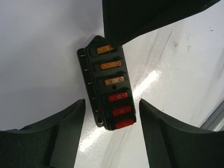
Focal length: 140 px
Question: How much does the fuse box near column 108, row 80 measure along its longest side, in centimeters? Return JSON.
Answer: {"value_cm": 10.5}

Question: From this photo, how wide is the fuse box near column 108, row 80, in centimeters? Return JSON.
Answer: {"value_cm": 4.8}

